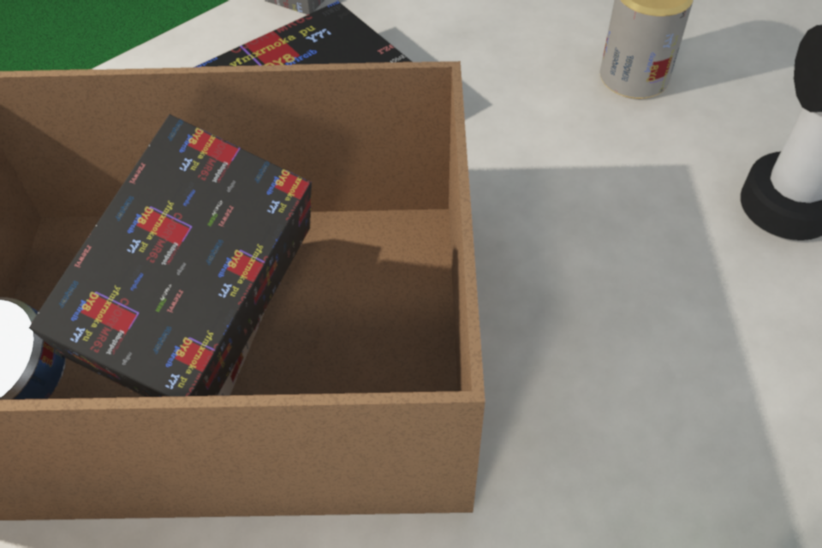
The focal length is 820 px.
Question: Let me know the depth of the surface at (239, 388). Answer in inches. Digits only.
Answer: 26.0

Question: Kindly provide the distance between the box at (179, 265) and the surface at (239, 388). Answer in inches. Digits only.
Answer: 7.2

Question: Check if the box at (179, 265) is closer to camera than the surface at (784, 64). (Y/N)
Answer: Y.

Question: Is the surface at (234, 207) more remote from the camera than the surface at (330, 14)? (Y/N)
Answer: N.

